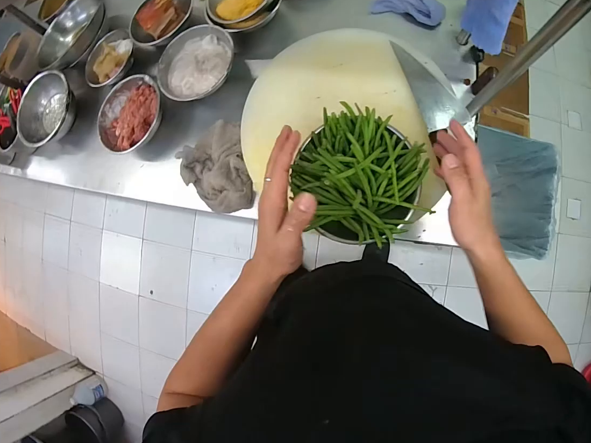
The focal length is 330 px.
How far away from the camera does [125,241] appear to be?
4.822ft

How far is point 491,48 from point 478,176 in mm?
339

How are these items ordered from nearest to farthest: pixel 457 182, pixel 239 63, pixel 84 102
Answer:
1. pixel 457 182
2. pixel 239 63
3. pixel 84 102

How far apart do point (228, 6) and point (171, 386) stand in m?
0.678

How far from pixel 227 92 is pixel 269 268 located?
44.0 centimetres

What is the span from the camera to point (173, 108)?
0.650 m

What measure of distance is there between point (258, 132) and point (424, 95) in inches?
10.91

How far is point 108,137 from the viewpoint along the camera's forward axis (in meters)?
0.617

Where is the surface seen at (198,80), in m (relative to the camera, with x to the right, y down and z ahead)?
(-0.199, -0.273, 0.594)

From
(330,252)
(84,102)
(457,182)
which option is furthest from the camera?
(330,252)

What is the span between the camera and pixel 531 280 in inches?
48.95

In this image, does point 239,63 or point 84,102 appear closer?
point 239,63

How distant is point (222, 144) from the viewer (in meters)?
0.624

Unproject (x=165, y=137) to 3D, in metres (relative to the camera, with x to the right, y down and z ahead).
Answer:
(-0.282, -0.173, 0.655)

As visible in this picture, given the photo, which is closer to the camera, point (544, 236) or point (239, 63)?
point (239, 63)

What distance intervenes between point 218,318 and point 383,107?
39.6cm

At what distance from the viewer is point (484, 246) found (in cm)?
33.0

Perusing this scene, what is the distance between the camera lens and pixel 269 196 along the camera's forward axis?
14.60 inches

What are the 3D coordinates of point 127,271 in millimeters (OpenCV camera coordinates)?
(-829, 248, 1465)

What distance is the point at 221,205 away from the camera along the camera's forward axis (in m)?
0.609

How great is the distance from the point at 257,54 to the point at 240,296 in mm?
515

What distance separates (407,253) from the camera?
4.613ft
